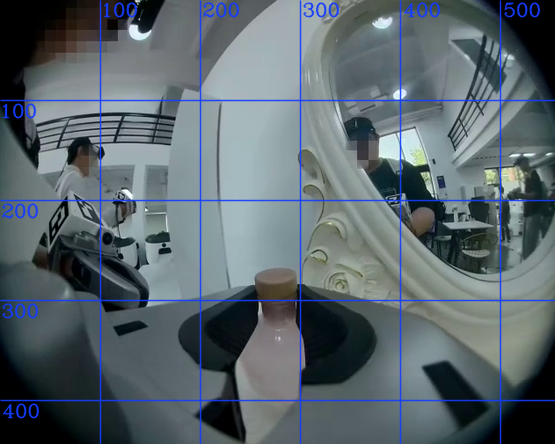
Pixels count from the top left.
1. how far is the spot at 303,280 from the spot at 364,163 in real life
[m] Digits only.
0.226
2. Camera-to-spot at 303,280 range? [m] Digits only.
0.246
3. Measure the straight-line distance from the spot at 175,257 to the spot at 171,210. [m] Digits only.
0.208
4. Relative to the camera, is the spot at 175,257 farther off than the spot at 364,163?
Yes
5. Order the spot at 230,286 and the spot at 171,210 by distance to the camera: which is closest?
spot at 171,210
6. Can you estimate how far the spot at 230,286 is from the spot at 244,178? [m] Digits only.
0.544
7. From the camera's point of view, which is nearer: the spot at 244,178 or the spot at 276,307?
spot at 276,307
